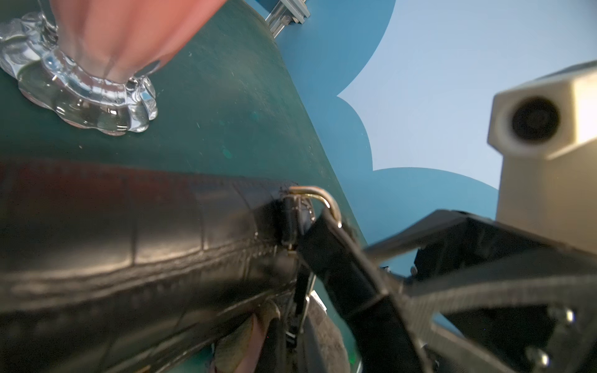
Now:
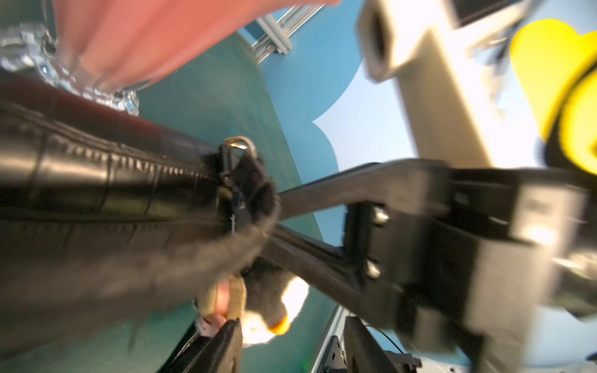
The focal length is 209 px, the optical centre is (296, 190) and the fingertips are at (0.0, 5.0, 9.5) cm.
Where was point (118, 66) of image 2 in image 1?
[123, 45]
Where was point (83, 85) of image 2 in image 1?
[91, 75]
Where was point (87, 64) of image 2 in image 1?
[90, 47]
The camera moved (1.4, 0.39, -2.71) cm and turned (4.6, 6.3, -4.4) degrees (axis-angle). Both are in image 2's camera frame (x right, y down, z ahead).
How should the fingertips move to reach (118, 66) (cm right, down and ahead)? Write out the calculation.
In image 1: (123, 45)
Lens distortion: small
Corrected for the turn = (123, 45) rotated by (-4.6, -6.3, 4.4) degrees = (104, 42)
Shift in y = 42 - 66 = -24 px
Pixels from centre = 42 - 190 = -148 px
Depth = (focal length × move down - pixels from centre × move ahead) / shift = (209 × 0.39 - (-148) × (-2.71)) / (-24) = (81.51 - 401.08) / (-24) = -319.57 / (-24) = 13.3 cm
Right of the camera ≈ -11.4 cm
Down from the camera ≈ -7.5 cm
From the fingertips = (right, down, depth) - fingertips = (-11.4, -7.5, 13.3) - (0.0, 5.0, 9.5) = (-11.4, -12.5, 3.8) cm
Between the fingers? no
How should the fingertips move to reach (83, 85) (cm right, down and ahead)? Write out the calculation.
In image 1: (91, 75)
Lens distortion: small
Corrected for the turn = (91, 75) rotated by (-4.6, -6.3, 4.4) degrees = (62, 67)
Shift in x = 62 - 83 = -21 px
Pixels from centre = 62 - 296 = -234 px
Depth = (focal length × move right - pixels from centre × move ahead) / shift = (209 × 1.4 - (-234) × (-2.71)) / (-21) = (292.6 - 634.14) / (-21) = -341.54 / (-21) = 16.3 cm
Right of the camera ≈ -16.7 cm
Down from the camera ≈ -7.7 cm
From the fingertips = (right, down, depth) - fingertips = (-16.7, -7.7, 16.3) - (0.0, 5.0, 9.5) = (-16.7, -12.7, 6.8) cm
Between the fingers? no
